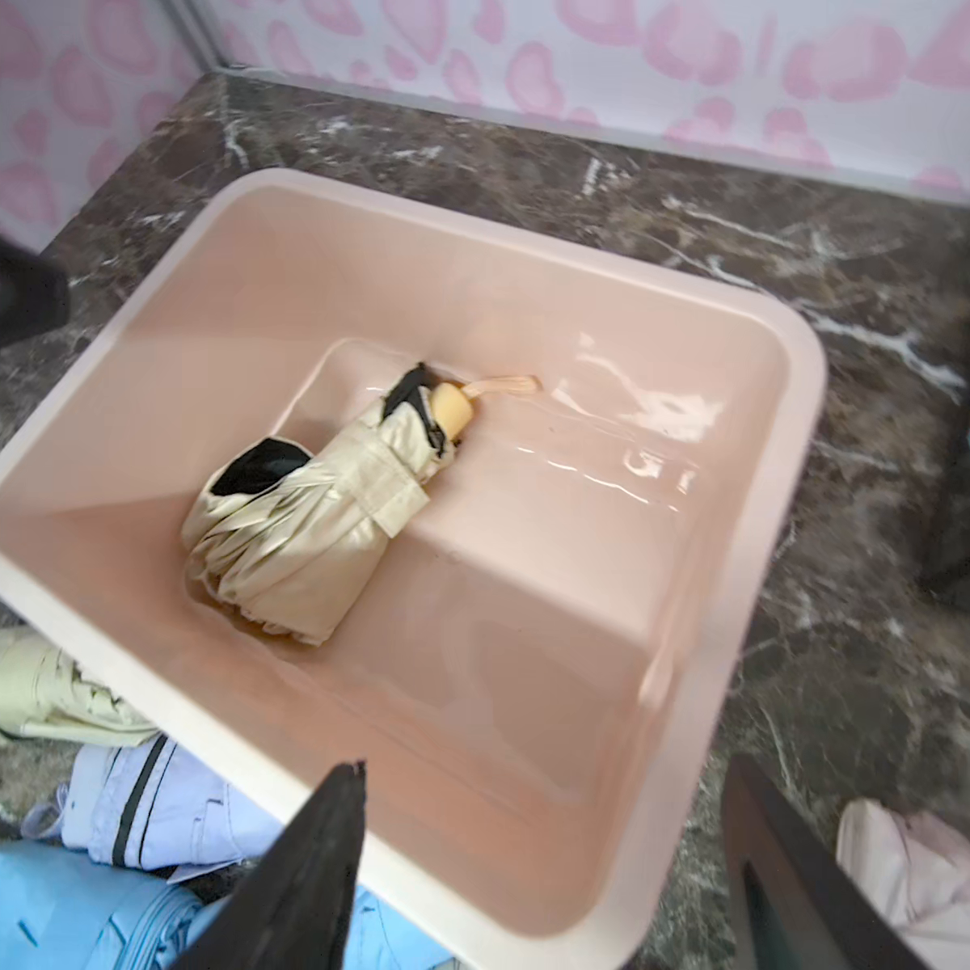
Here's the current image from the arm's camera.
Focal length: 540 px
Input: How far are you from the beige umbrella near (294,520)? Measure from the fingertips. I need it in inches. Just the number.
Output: 8.5
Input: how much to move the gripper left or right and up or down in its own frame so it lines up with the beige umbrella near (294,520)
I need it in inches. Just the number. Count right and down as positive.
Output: [-4.6, 1.9]
